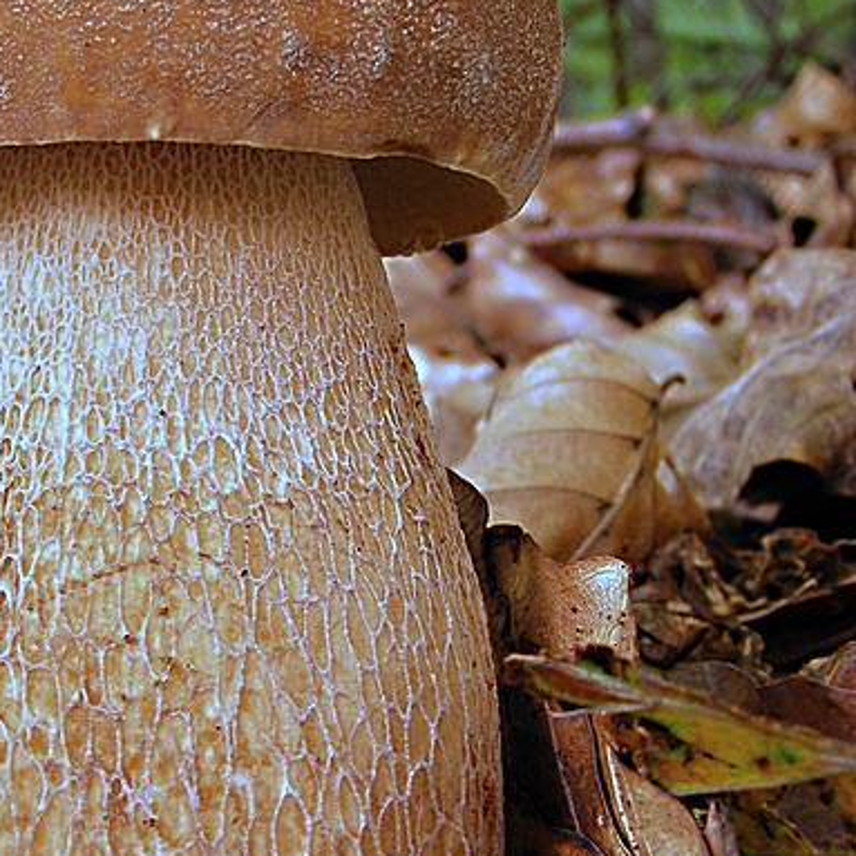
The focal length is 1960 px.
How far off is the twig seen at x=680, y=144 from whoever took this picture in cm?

approx. 38.2 centimeters

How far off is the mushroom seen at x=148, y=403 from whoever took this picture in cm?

approx. 20.6 centimeters

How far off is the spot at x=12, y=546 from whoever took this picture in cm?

approx. 20.4 centimeters

